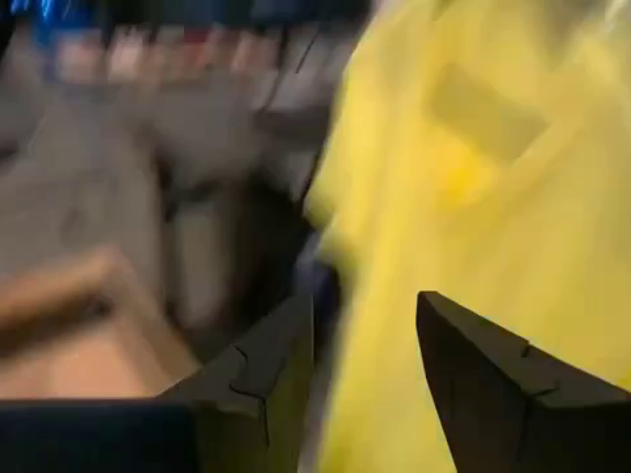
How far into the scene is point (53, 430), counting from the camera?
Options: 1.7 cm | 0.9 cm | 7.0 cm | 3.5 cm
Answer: 3.5 cm
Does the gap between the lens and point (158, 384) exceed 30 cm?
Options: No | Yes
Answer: Yes
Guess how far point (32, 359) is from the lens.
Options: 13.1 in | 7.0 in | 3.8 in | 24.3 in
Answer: 24.3 in
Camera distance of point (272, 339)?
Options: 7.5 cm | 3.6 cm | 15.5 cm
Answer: 7.5 cm
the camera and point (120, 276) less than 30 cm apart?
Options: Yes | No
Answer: No
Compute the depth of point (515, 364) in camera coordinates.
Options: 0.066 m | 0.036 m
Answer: 0.066 m
